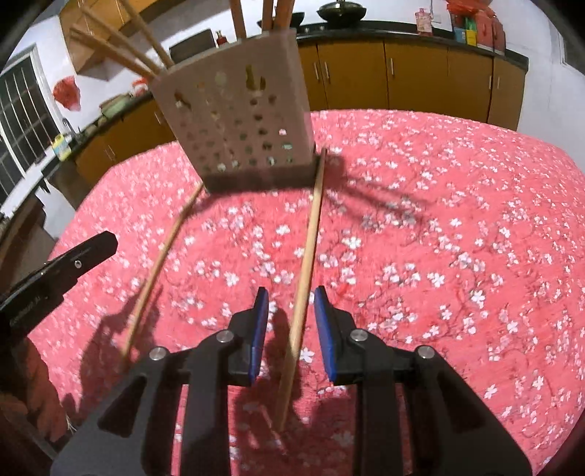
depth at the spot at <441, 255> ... 13.6 cm
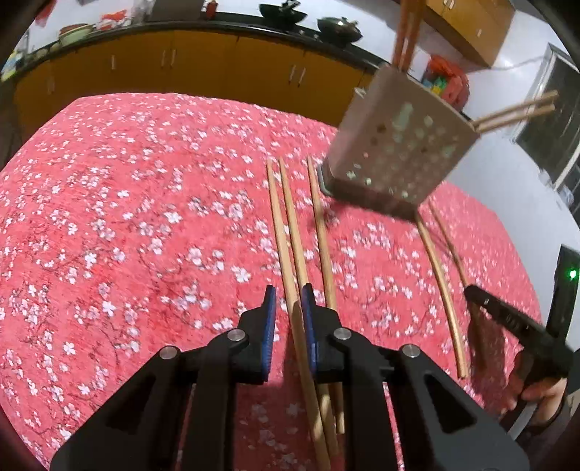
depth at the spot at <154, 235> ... 13.9 cm
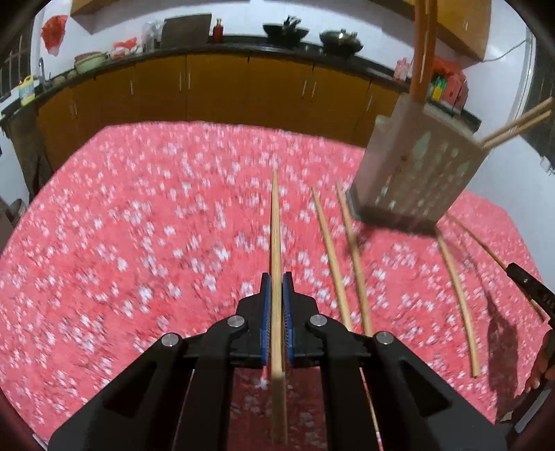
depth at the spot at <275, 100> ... 114.6 cm
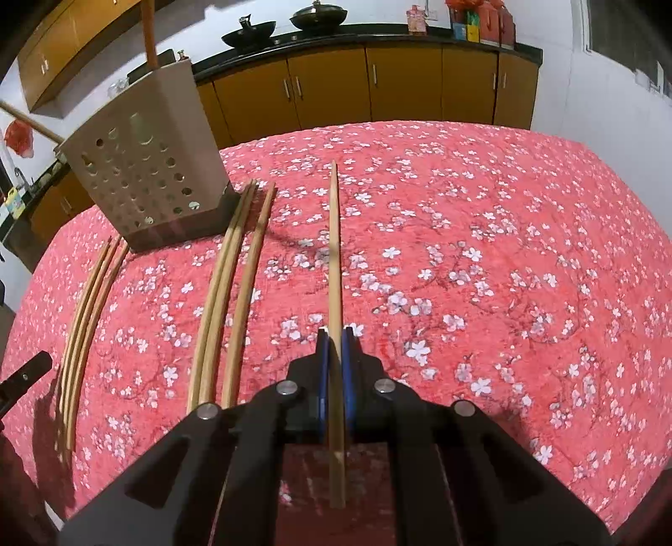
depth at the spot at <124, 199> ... 16.0 cm
